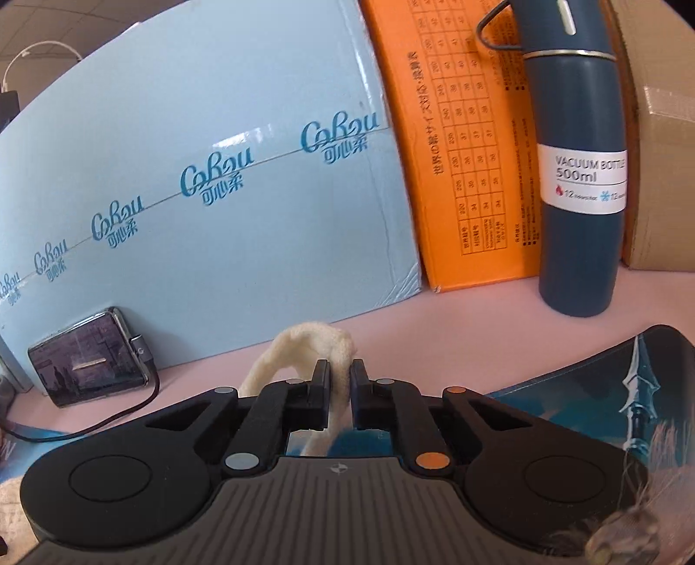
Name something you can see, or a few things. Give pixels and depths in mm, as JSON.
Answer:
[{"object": "orange box", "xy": [461, 144], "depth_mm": 205}]

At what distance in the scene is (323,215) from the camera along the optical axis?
0.225 m

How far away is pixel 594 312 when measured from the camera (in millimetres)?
186

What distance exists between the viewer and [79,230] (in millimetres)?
195

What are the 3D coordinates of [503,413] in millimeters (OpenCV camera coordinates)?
(43, 32, 72)

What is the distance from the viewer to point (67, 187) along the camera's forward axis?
0.584 feet

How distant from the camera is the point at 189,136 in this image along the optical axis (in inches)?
7.23

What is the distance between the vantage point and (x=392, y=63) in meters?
0.181

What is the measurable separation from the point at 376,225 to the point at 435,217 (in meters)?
0.047

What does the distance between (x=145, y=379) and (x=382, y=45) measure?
323mm

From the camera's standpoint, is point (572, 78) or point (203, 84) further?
point (203, 84)

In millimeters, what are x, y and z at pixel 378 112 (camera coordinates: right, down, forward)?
(28, -120, 196)

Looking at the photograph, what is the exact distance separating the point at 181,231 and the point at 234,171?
0.059 m

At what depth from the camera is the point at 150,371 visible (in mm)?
240

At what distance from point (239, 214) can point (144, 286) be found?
9.9 centimetres

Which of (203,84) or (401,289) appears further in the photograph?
(401,289)

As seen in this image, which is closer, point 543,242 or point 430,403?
point 430,403

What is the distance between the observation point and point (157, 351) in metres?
0.253
